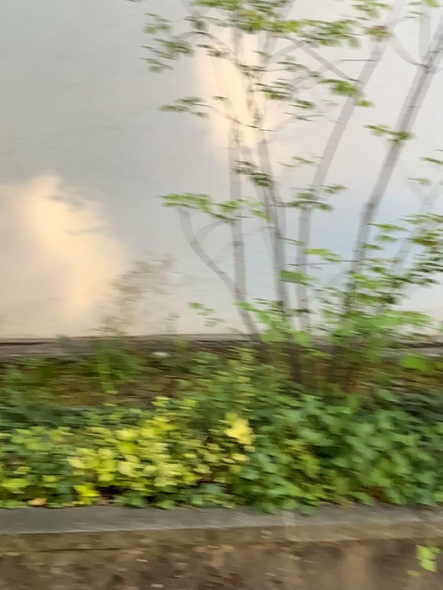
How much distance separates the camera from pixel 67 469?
2.47 meters

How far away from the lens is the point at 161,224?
4.89 metres

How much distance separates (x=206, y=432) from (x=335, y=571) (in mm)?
569

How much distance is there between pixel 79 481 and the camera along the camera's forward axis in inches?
95.5

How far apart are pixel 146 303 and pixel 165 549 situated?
280cm

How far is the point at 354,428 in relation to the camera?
8.42 feet

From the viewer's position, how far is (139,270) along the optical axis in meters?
4.96

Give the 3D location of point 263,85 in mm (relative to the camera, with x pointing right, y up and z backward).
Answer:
(175, 874, -3275)

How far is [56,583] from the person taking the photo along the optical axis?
7.42 ft

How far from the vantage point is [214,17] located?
311 centimetres

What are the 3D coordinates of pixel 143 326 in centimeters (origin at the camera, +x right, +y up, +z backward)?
(-48, -19, -495)

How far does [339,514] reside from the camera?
90.7 inches

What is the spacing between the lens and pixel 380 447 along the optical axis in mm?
2531

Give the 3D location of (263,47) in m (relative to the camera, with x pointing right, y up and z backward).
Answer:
(0.17, 1.03, -3.26)
